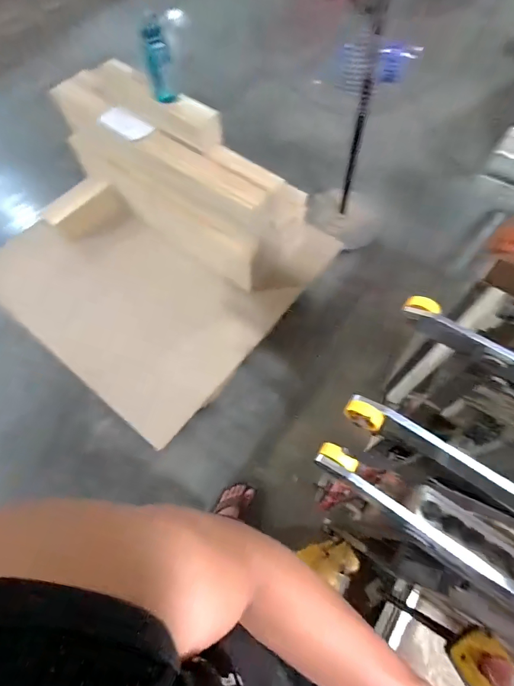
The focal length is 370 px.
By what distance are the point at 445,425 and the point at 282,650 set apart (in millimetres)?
592

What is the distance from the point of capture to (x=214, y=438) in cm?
147.7

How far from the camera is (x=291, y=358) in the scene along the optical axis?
1.516 meters

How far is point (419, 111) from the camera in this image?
1.566 m

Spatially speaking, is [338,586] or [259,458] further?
[259,458]

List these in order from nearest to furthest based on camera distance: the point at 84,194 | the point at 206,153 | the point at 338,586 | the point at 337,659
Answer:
the point at 337,659
the point at 338,586
the point at 206,153
the point at 84,194

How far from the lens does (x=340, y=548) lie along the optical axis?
1.185 meters

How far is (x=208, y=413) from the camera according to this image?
147.9 centimetres

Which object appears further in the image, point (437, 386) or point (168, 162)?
point (168, 162)

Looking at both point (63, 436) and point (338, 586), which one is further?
point (63, 436)

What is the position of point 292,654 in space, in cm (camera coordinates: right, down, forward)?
(2.9, 25.5, 30.2)

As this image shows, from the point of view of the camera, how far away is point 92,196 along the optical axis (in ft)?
5.552

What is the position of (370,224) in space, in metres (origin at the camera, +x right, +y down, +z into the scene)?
(0.588, -0.613, 1.902)

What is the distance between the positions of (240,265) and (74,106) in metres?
0.968

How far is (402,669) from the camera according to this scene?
0.312 m

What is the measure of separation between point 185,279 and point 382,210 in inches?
42.47

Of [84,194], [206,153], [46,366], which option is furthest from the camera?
[84,194]

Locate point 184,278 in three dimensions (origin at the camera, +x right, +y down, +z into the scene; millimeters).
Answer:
(-301, -269, 1527)

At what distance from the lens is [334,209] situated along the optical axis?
1921 millimetres

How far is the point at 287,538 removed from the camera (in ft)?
4.135

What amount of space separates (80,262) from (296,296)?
1.057m

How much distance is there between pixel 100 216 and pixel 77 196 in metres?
0.127

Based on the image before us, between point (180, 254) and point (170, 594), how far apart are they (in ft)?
4.771
